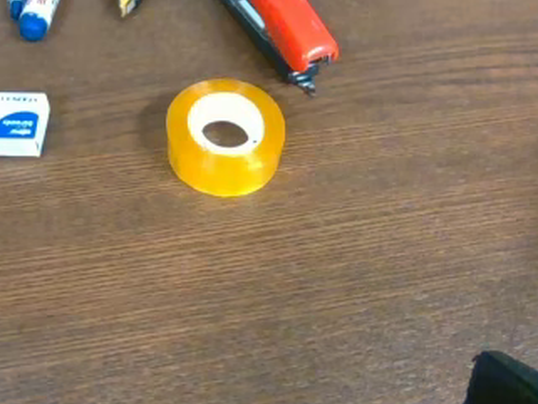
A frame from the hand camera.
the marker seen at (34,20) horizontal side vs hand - Left
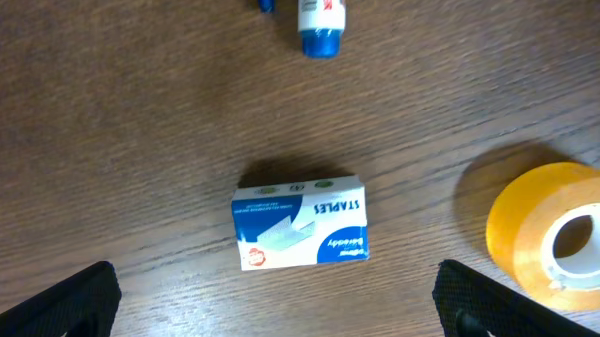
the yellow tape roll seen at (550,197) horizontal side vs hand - Right
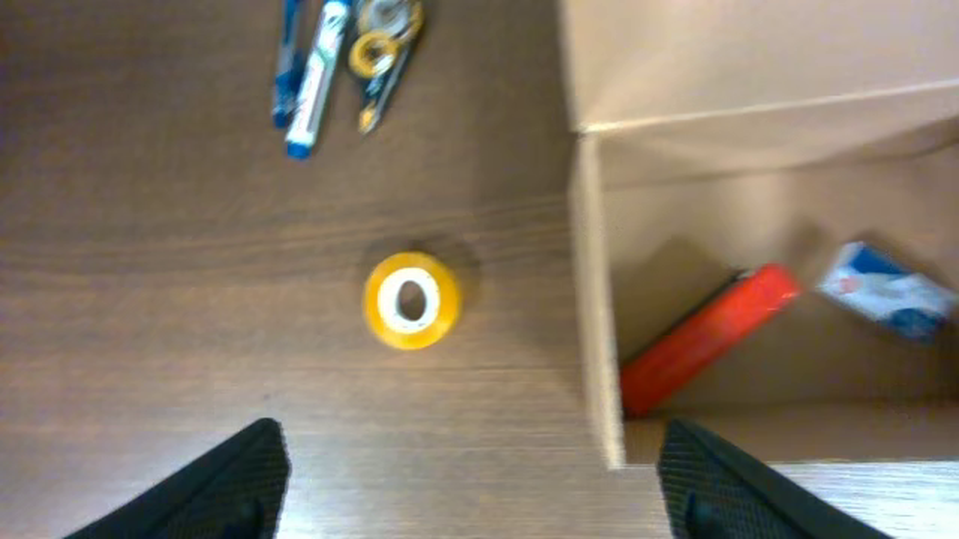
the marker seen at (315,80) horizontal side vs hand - Left
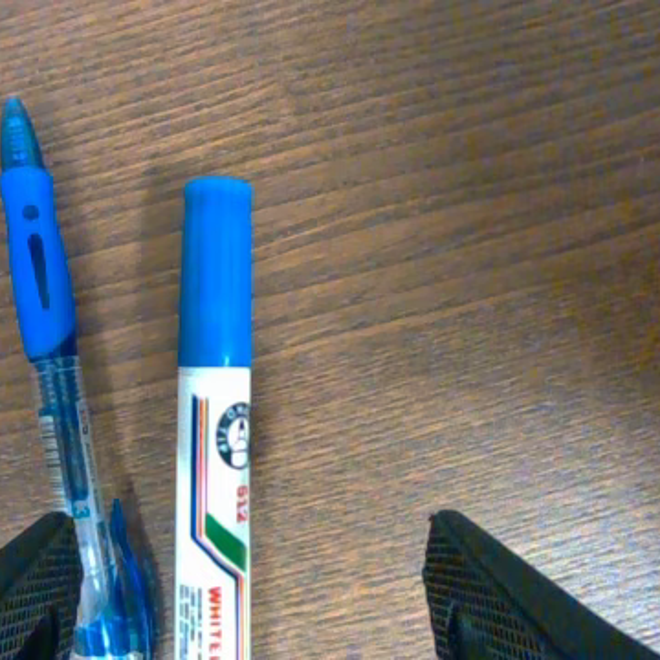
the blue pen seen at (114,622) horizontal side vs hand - Left
